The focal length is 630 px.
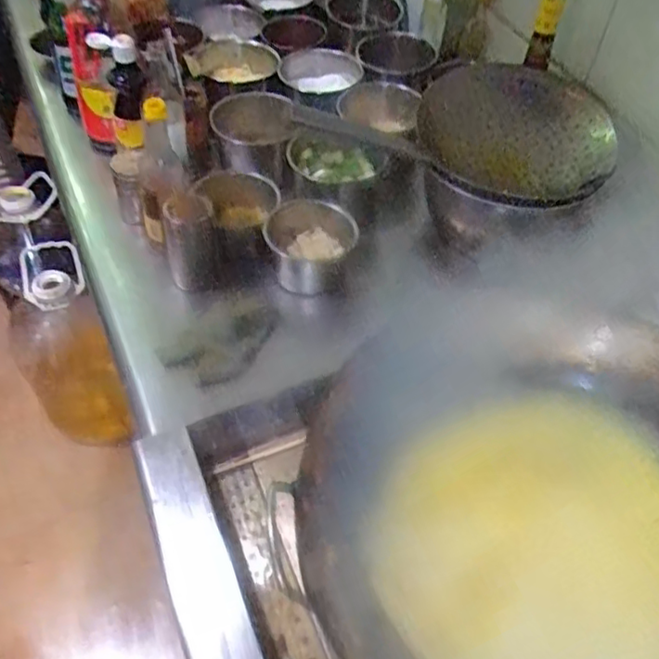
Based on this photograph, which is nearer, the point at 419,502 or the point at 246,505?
the point at 419,502

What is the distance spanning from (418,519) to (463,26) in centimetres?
96.4

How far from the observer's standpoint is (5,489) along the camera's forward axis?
1557 millimetres

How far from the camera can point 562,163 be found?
938mm

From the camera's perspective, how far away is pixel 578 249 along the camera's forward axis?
0.867 metres

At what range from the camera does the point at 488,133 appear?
38.95 inches

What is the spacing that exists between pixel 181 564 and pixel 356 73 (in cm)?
95.9

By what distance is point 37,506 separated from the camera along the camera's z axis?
153.8 cm

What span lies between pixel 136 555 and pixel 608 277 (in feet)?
3.924

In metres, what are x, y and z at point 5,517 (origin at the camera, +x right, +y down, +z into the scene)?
(-0.787, 0.456, 1.529)

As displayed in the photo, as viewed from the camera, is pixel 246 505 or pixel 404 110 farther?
pixel 404 110

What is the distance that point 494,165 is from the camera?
939 millimetres

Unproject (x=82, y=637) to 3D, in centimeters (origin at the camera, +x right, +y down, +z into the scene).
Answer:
(-54.6, 67.9, 139.2)

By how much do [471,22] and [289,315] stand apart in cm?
68.2

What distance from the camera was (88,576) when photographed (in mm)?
1456

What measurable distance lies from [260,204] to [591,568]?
0.726 meters

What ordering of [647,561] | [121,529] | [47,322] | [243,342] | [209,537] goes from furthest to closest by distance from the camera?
[121,529], [47,322], [243,342], [209,537], [647,561]

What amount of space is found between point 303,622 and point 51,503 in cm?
111.3

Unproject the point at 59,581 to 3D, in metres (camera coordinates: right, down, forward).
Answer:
(-0.617, 0.577, 1.443)

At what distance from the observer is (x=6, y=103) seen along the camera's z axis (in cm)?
127.2

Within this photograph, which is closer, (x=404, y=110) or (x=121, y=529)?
(x=404, y=110)

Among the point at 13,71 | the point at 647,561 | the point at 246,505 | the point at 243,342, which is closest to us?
the point at 647,561

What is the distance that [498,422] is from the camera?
64.4 cm
